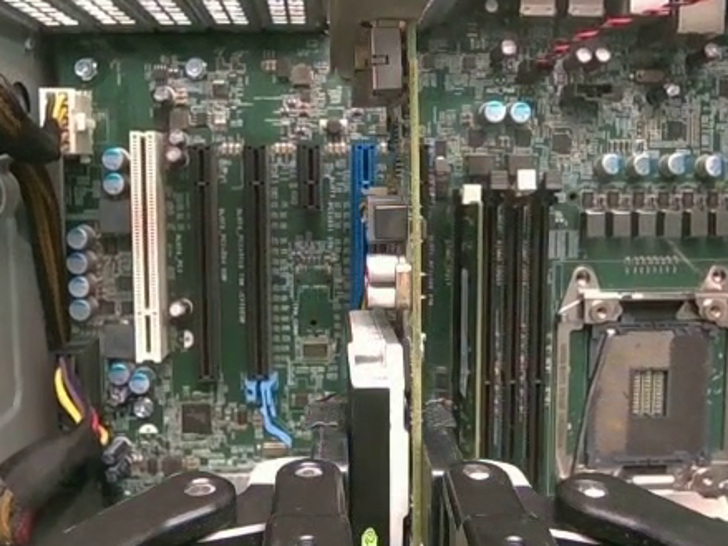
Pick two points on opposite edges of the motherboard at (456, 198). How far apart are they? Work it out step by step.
Real size: about 15.6 cm
Opposite edges: (454, 417), (458, 22)
Size in the image = sqrt((458 - 454)^2 + (417 - 22)^2) = 395 px
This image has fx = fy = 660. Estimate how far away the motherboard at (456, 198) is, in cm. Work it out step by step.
Depth = focal length * real size / size in the image = 660 * 15.6 / 395 = 26.1 cm
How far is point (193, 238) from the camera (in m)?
0.254
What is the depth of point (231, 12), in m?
0.220
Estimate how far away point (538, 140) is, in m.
0.257
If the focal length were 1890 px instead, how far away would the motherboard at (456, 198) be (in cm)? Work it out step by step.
Depth = focal length * real size / size in the image = 1890 * 15.6 / 395 = 74.6 cm
